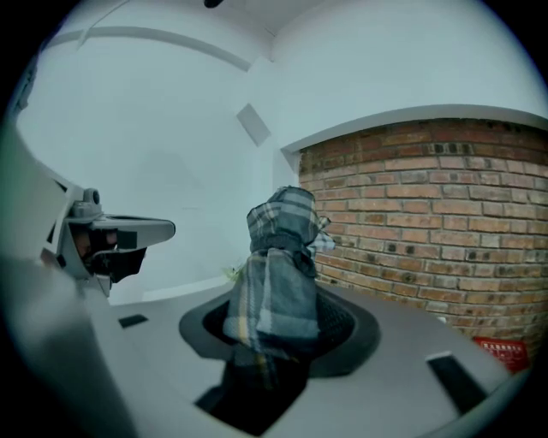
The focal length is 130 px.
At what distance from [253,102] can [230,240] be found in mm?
774

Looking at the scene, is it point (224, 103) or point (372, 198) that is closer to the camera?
point (372, 198)

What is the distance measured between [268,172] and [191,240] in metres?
0.525

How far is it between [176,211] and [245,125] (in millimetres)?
613

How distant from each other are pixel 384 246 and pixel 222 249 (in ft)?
2.534

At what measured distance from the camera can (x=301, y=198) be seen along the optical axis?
116 mm

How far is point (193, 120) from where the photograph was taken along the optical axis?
1.610ft

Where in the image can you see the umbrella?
(278,265)

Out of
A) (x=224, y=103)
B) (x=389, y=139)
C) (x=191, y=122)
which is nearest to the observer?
(x=389, y=139)

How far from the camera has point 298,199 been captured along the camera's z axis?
115mm

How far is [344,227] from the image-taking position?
23.45 inches

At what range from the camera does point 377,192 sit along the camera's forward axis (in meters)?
0.482

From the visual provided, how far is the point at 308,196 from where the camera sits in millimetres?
118

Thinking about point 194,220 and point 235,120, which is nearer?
point 194,220

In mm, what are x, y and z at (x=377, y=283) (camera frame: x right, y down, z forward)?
(448, 304, 467)

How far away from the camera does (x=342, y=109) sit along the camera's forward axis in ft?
1.375

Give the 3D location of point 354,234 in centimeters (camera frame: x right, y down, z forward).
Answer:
(35.9, 8.4, 55.8)

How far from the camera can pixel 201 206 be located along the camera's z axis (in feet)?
1.844
